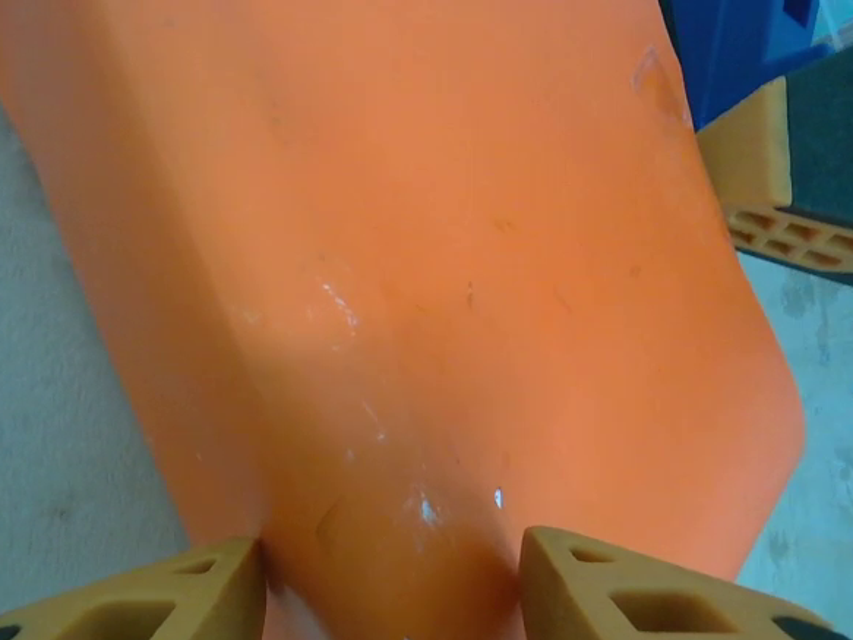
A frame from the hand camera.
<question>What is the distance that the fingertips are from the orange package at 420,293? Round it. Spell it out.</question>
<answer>four centimetres</answer>
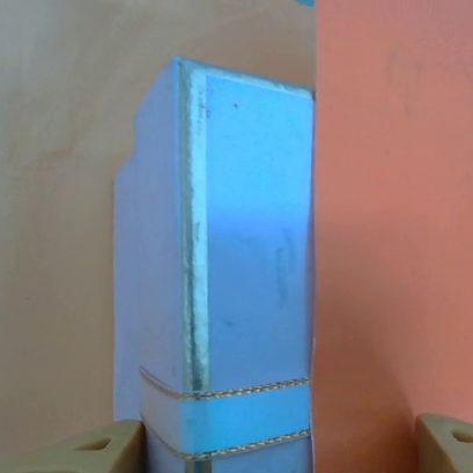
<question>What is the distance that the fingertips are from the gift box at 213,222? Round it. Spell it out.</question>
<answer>five centimetres</answer>
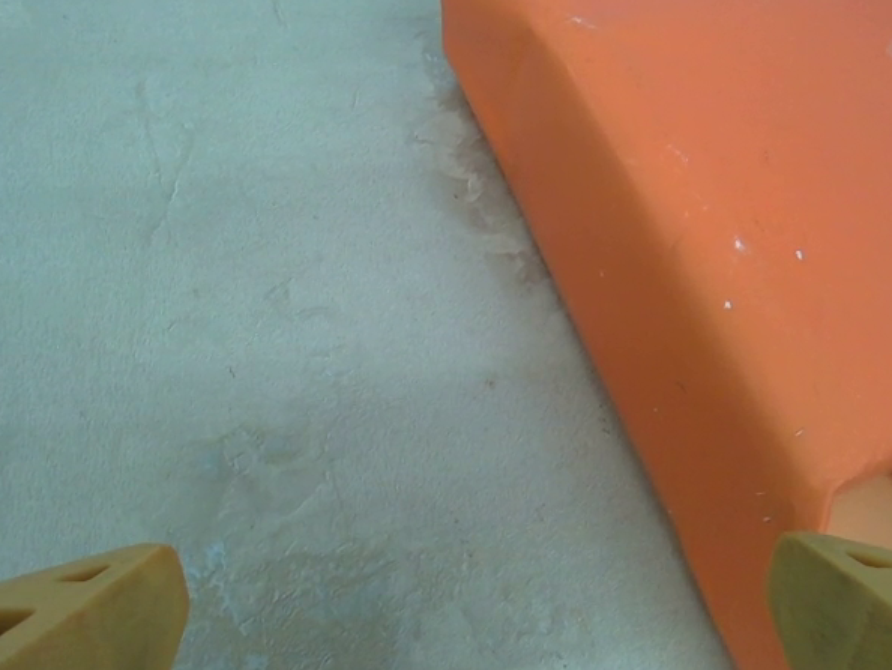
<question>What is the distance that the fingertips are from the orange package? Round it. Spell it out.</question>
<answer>thirteen centimetres</answer>
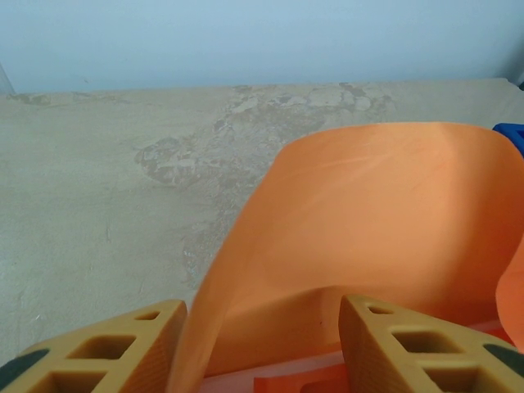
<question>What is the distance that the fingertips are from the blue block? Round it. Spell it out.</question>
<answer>thirty-eight centimetres</answer>
